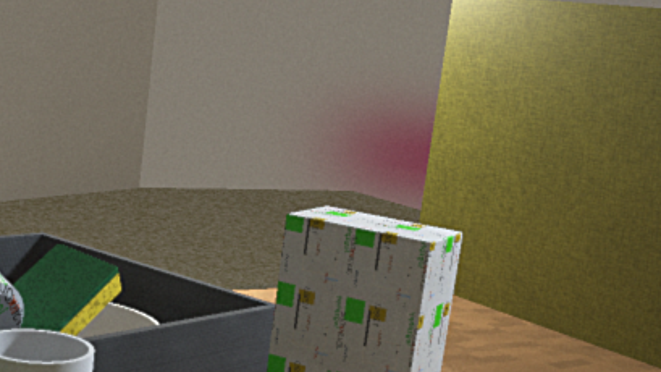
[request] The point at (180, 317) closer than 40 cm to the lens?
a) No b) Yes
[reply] a)
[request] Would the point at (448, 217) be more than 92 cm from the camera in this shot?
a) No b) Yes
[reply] b)
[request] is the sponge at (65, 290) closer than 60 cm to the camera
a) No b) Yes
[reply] a)
